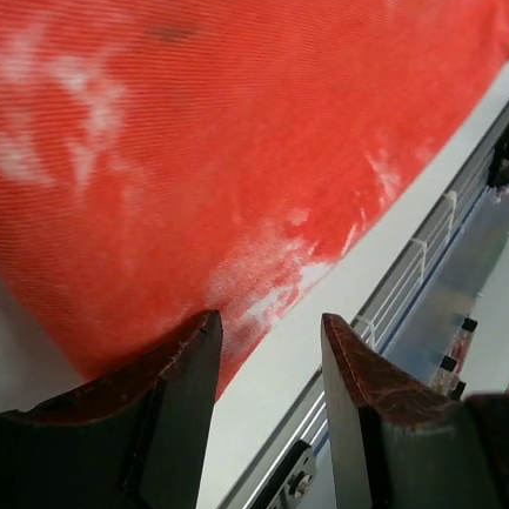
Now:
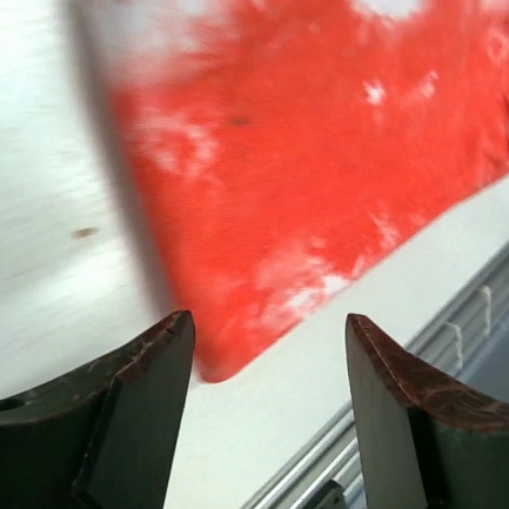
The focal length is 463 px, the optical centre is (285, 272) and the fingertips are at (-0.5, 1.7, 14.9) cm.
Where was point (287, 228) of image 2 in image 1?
[256, 206]
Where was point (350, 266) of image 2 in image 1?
[340, 244]
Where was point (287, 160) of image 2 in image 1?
[258, 94]
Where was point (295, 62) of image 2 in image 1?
out of view
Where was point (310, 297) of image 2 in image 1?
[279, 298]
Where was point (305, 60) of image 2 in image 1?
out of view
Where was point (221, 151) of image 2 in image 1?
[137, 104]
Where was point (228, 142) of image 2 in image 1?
[150, 83]
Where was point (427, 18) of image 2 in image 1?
out of view
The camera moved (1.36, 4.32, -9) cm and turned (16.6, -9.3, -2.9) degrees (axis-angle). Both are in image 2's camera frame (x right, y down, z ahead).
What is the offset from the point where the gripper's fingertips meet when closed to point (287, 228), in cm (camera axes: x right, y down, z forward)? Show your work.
In image 1: (256, 206)
Lens distortion: small
Corrected for the turn = (256, 206) rotated by (-16.6, 9.3, 2.9) degrees = (332, 342)
Disparity in y = 342 − 228 = 114 px
Pixels from centre = 342 − 272 = 70 px
Depth = (focal length × move down − pixels from centre × move ahead) ÷ disparity = (463 × 4.32 − 70 × (-9)) ÷ 114 = (2000.16 − (-630)) ÷ 114 = 2630.16 ÷ 114 = 23.1 cm
Right of the camera = (x − centre x) × depth ÷ focal length = (287 − 285) × 23.1 ÷ 463 = 0.1 cm
Down from the camera = (y − centre y) × depth ÷ focal length = (228 − 272) × 23.1 ÷ 463 = -2.2 cm
From the fingertips = (right, down, depth) − fingertips = (0.1, -2.2, 23.1) − (-0.5, 1.7, 14.9) = (0.6, -3.9, 8.2) cm
Between the fingers? no
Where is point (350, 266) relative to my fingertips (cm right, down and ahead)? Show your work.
In image 1: (340, 244)
Lens distortion: small
Corrected for the turn = (340, 244) rotated by (-16.6, 9.3, 2.9) degrees = (419, 387)
Disparity in y = 387 − 266 = 121 px
Pixels from centre = 387 − 272 = 115 px
Depth = (focal length × move down − pixels from centre × move ahead) ÷ disparity = (463 × 4.32 − 115 × (-9)) ÷ 121 = (2000.16 − (-1035)) ÷ 121 = 3035.16 ÷ 121 = 25.1 cm
Right of the camera = (x − centre x) × depth ÷ focal length = (350 − 285) × 25.1 ÷ 463 = 3.5 cm
Down from the camera = (y − centre y) × depth ÷ focal length = (266 − 272) × 25.1 ÷ 463 = -0.3 cm
From the fingertips = (right, down, depth) − fingertips = (3.5, -0.3, 25.1) − (-0.5, 1.7, 14.9) = (4.0, -2.0, 10.2) cm
Between the fingers? no
